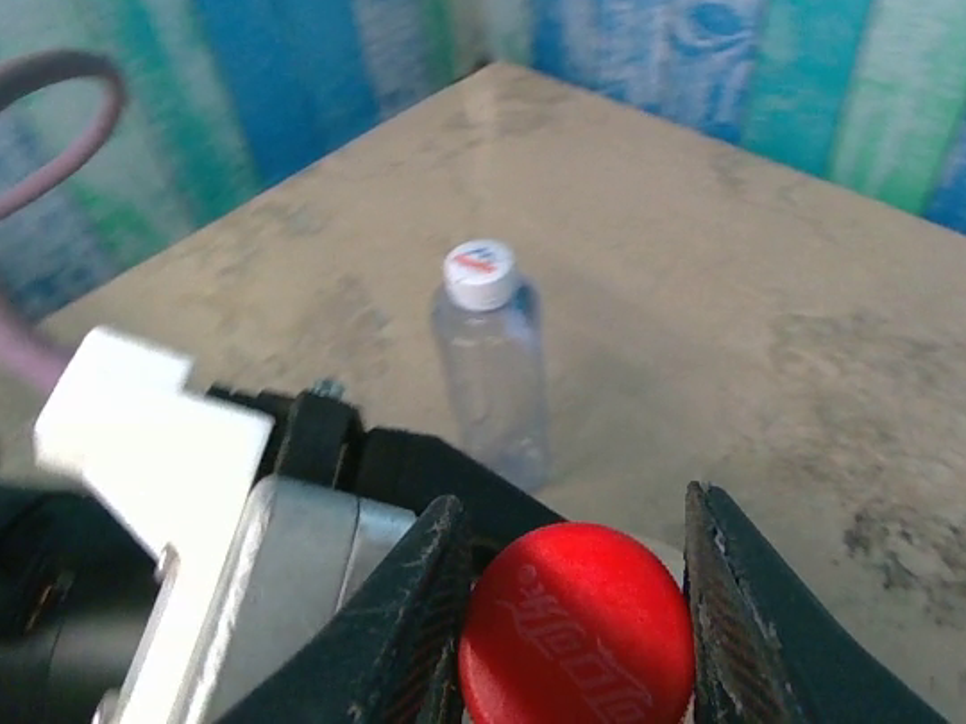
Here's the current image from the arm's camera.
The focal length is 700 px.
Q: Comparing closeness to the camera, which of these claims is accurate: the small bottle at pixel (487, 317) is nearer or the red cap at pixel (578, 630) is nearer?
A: the red cap is nearer
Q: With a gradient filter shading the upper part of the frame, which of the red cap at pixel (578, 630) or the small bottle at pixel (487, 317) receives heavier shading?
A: the small bottle
